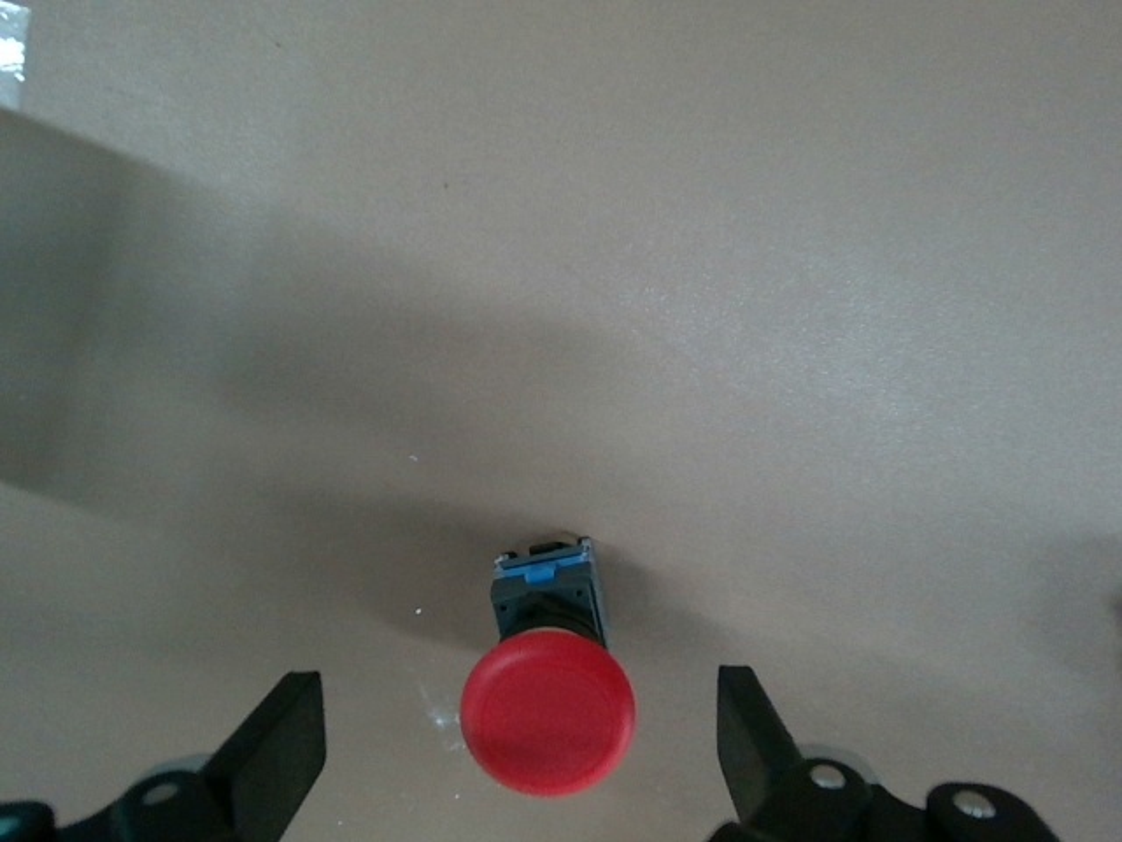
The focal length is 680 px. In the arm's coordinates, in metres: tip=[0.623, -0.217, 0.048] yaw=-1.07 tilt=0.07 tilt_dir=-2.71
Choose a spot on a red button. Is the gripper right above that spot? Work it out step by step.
Red button: pixel (547, 716)
Where the gripper would land: (523, 685)
Offset right in the image ≈ 0.005 m
Offset up in the image ≈ -0.005 m
Image right, in the arm's axes = (cos(yaw), sin(yaw)) = (cos(-1.07), sin(-1.07)) = (0.480, -0.877)
Image up, in the arm's axes = (-sin(yaw), cos(yaw)) = (0.877, 0.480)
Move = offset right · image right + offset up · image up = 0.005 · (0.480, -0.877) + (-0.005) · (0.877, 0.480) = (-0.002, -0.007) m
Target = tip + move = (0.623, -0.217) + (-0.002, -0.007) = (0.621, -0.224) m
Length of the move = √((-0.002)² + (-0.007)²) = 0.007 m
Lined up (within 0.02 m)? 0.007 < 0.02, so yes
